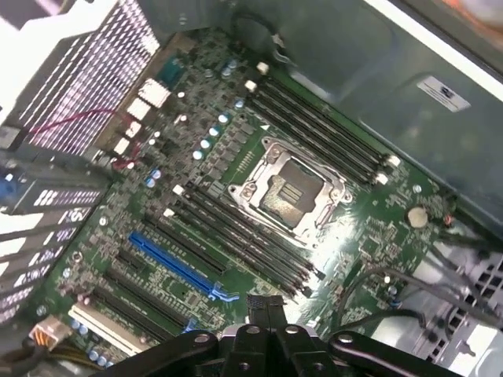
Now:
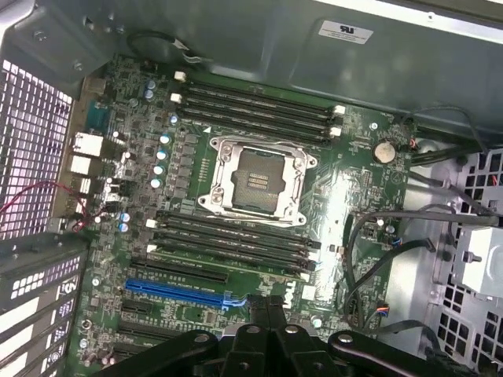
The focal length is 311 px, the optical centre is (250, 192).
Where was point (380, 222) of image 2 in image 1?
[387, 280]
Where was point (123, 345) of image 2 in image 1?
[102, 290]
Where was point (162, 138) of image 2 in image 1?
[220, 116]
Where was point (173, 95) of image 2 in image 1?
[249, 82]
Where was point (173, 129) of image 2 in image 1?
[234, 112]
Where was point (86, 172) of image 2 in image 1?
[140, 117]
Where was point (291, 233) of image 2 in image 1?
[301, 255]
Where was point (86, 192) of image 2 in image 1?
[131, 136]
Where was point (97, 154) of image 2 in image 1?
[158, 106]
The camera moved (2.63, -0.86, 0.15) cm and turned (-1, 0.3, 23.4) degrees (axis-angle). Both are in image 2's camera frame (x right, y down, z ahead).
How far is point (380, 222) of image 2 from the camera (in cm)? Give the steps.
Match in image 1: (387, 280)
Lens distortion: small
With the camera's turn undone = (387, 280) rotated by (1, -0.3, -23.4) degrees = (407, 213)
Disparity in x = 407 - 380 = 27 px
Pixels from centre = 407 - 250 = 157 px
Depth = (focal length * move right - pixels from centre * move ahead) / disparity = (311 * 2.63 - 157 * 0.15) / 27 = (817.93 - 23.55) / 27 = 794.38 / 27 = 29.4 cm
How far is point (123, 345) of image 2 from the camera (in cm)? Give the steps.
Match in image 1: (102, 290)
Lens distortion: small
With the camera's turn undone = (102, 290) rotated by (1, -0.3, -23.4) degrees = (151, 335)
Disparity in x = 151 - 123 = 28 px
Pixels from centre = 151 - 250 = -99 px
Depth = (focal length * move right - pixels from centre * move ahead) / disparity = (311 * 2.63 - (-99) * 0.15) / 28 = (817.93 - (-14.85)) / 28 = 832.78 / 28 = 29.7 cm
